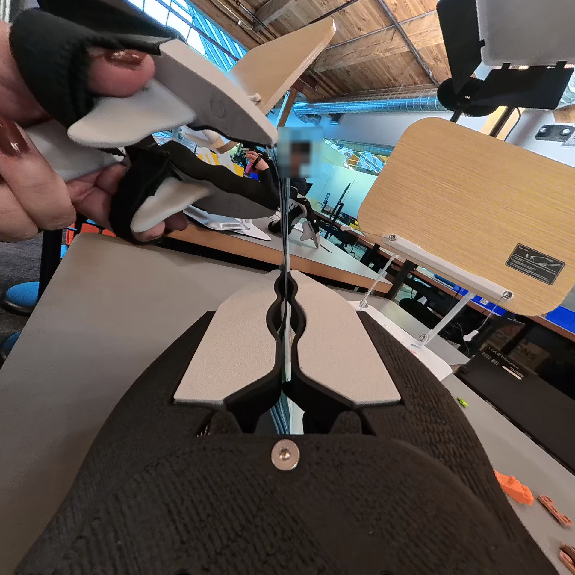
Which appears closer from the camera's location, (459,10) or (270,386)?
(270,386)

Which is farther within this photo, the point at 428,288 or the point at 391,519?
the point at 428,288

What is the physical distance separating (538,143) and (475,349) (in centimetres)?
329.8

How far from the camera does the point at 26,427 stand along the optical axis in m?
0.127

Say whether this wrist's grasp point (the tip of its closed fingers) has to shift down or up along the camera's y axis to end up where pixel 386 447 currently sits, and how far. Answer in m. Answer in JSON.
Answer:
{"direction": "down", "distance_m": 0.042}

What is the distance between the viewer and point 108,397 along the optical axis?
0.516 ft

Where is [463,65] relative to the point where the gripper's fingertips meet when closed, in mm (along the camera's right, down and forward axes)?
(412, -512, 421)

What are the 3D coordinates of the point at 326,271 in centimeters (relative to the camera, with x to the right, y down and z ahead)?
(9.2, -3.9, 57.5)

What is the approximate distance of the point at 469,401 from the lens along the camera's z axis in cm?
38.2

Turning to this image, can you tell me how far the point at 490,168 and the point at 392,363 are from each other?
48.9cm

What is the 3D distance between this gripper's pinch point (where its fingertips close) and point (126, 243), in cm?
30.6

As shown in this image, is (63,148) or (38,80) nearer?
(38,80)

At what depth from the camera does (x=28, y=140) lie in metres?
0.098

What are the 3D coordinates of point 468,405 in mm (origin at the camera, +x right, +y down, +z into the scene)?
(274, 179, 366)

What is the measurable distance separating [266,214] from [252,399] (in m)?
0.098

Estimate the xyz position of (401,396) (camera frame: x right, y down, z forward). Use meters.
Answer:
(0.031, 0.029, 0.065)

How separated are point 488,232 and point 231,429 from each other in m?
0.493

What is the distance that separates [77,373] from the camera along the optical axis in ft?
0.533

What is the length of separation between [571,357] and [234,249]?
171.0cm

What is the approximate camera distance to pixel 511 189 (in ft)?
1.271

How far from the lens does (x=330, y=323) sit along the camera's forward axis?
0.295 feet

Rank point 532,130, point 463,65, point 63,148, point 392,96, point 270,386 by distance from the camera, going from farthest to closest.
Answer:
point 392,96, point 532,130, point 463,65, point 63,148, point 270,386

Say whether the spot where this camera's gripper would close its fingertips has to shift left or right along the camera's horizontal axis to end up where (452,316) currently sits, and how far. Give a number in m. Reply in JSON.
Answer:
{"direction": "right", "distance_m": 0.304}

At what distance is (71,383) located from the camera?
155 mm

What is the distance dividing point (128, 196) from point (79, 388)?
4.98 inches

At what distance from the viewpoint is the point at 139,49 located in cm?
9.2

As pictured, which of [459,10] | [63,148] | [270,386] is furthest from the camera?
[459,10]
